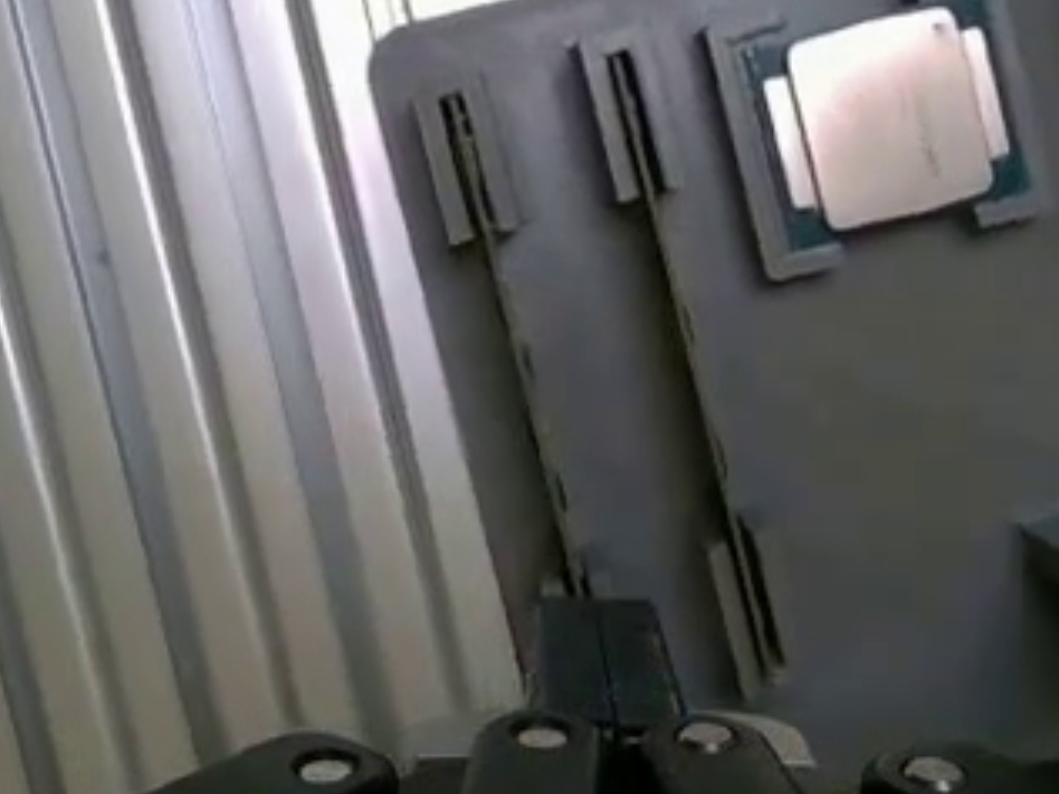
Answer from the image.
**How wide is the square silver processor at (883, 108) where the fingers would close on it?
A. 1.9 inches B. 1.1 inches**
A.

